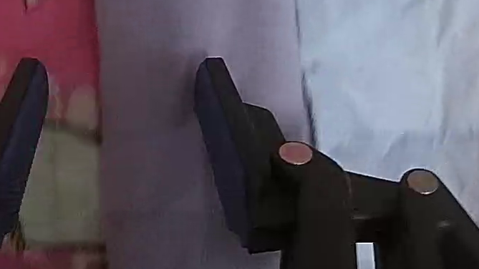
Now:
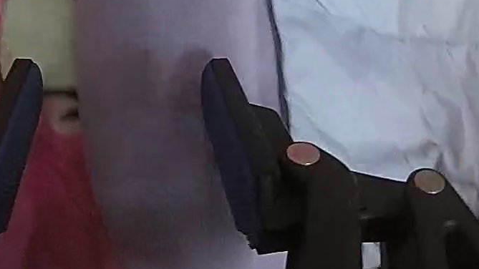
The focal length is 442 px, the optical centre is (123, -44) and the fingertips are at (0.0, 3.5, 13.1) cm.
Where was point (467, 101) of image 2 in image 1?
out of view
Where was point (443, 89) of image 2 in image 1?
out of view
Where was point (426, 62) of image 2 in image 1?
[468, 159]
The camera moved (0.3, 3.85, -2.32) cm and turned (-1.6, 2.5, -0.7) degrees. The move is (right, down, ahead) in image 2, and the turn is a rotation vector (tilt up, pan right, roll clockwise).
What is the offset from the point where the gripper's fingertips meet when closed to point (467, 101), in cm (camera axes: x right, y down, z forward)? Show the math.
In image 1: out of view, so can't triangulate
Depth by eye ≈ 16.1 cm
Right of the camera ≈ 17.1 cm
Down from the camera ≈ 7.2 cm
From the fingertips = (right, down, depth) - fingertips = (17.1, 7.2, 16.1) - (0.0, 3.5, 13.1) = (17.1, 3.7, 3.0) cm
Between the fingers? no
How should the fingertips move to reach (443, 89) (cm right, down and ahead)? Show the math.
In image 1: out of view, so can't triangulate
Depth by eye ≈ 16.2 cm
Right of the camera ≈ 15.2 cm
Down from the camera ≈ 6.3 cm
From the fingertips = (right, down, depth) - fingertips = (15.2, 6.3, 16.2) - (0.0, 3.5, 13.1) = (15.2, 2.8, 3.1) cm
Between the fingers? no
